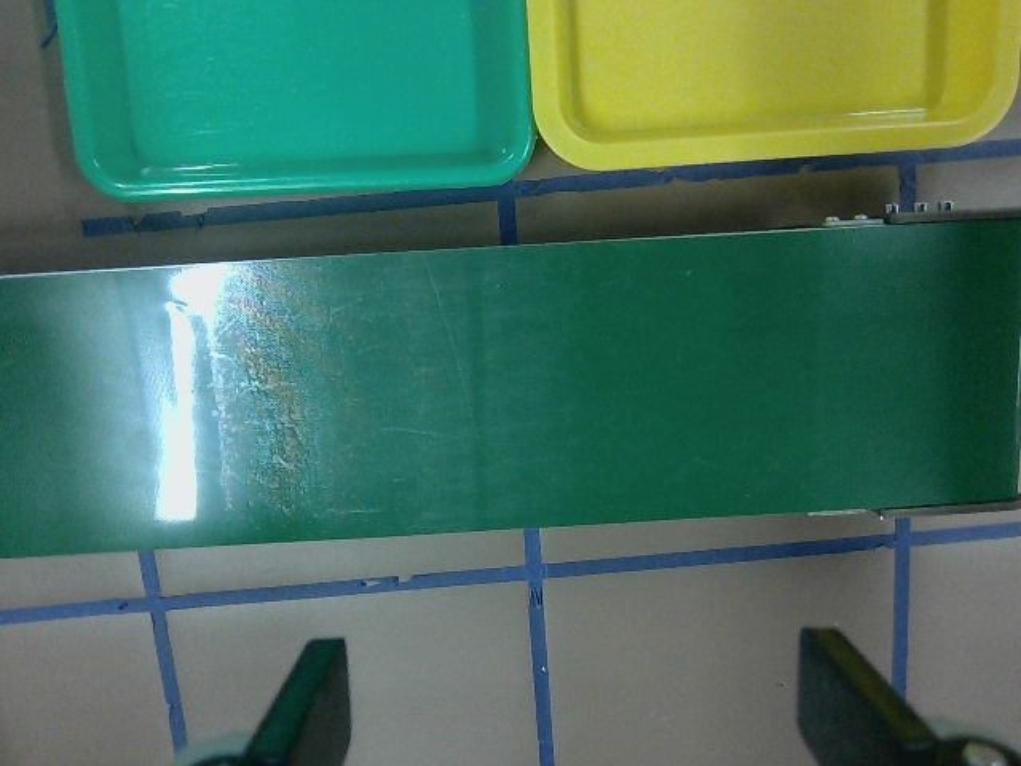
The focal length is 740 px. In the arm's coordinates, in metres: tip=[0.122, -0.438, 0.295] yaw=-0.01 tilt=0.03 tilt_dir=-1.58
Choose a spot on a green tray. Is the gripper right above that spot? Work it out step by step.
Green tray: pixel (211, 96)
Spot straight below the gripper: (538, 442)
Error right in the picture: about -0.181 m
Error up in the picture: about 0.193 m
Picture right, in the arm's axes = (cos(yaw), sin(yaw)) = (cos(-0.01), sin(-0.01)) = (1.000, -0.010)
Picture up, in the arm's axes = (-sin(yaw), cos(yaw)) = (0.010, 1.000)
Move = error right * picture right + error up * picture up = -0.181 * (1.000, -0.010) + 0.193 * (0.010, 1.000) = (-0.179, 0.195) m
New position = tip + move = (0.122, -0.438) + (-0.179, 0.195) = (-0.057, -0.243) m
Distance to move = sqrt((-0.179)^2 + 0.195^2) = 0.265 m
Lined up (within 0.02 m)? 0.265 >= 0.02, so no
